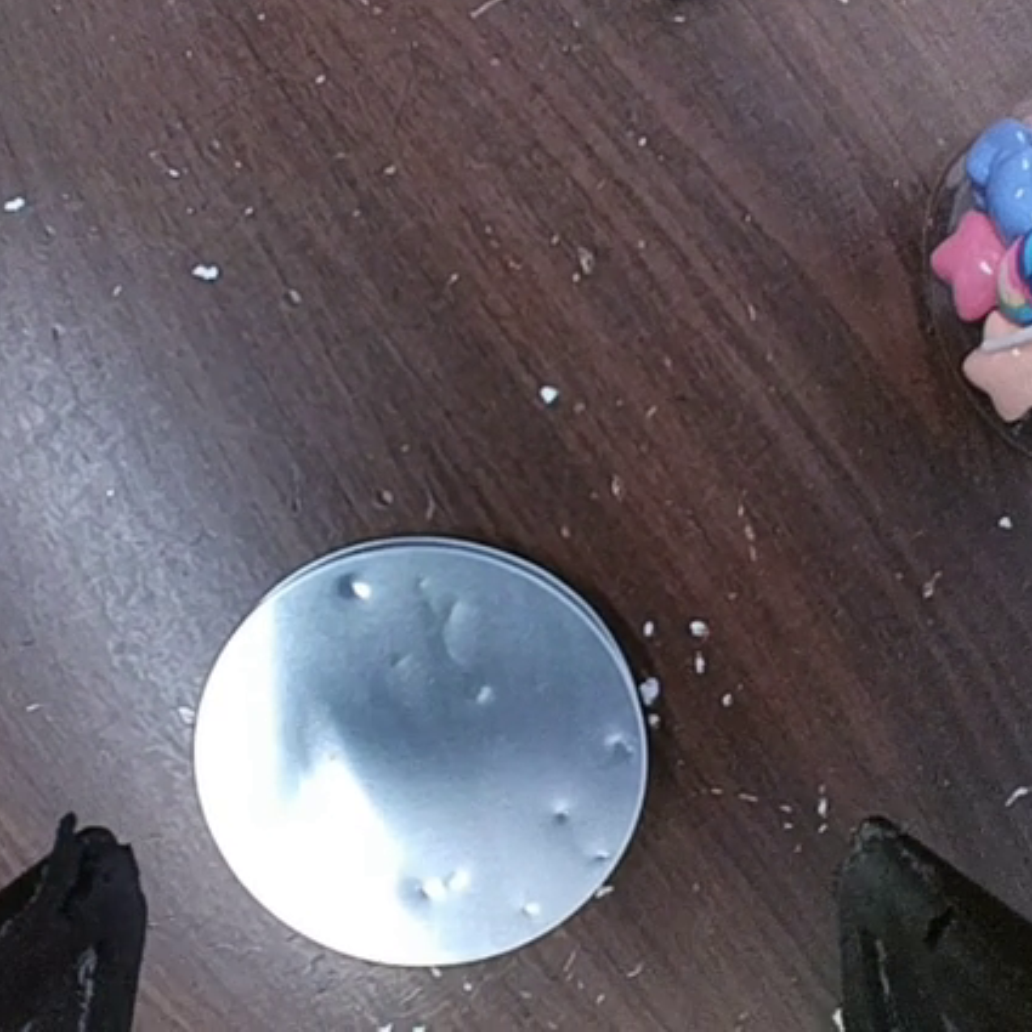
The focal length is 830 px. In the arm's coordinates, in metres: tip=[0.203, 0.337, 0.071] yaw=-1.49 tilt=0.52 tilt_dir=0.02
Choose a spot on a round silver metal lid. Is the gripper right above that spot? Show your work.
Round silver metal lid: pixel (421, 727)
Where the gripper would land: (477, 775)
Gap right in the image ≈ -0.010 m
Gap up in the image ≈ 0.010 m
Image right, in the arm's axes = (cos(yaw), sin(yaw)) = (cos(-1.49), sin(-1.49)) = (0.081, -0.997)
Image up, in the arm's axes = (-sin(yaw), cos(yaw)) = (0.997, 0.081)
Move = gap right · image right + gap up · image up = -0.010 · (0.081, -0.997) + 0.010 · (0.997, 0.081) = (0.009, 0.011) m
Goal = tip + move = (0.203, 0.337) + (0.009, 0.011) = (0.212, 0.348) m
Distance to move = √(0.009² + 0.011²) = 0.014 m
Lined up (within 0.02 m)? 0.014 < 0.02, so yes
